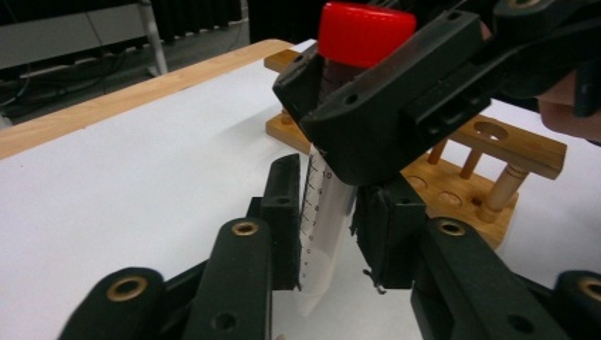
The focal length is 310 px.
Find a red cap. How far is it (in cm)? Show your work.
Pixel: (363, 30)
Edge pixels: (320, 27), (401, 43)
Span in pixels = √((401 - 320)² + (43 - 27)²) = 83 px
Physical span ≈ 1.7 cm
Distance = focal length · physical span / span in pixels = 310 · 1.7 / 83 = 6.3 cm
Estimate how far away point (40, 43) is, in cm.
129.3
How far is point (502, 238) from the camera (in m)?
0.230
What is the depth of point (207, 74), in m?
0.487
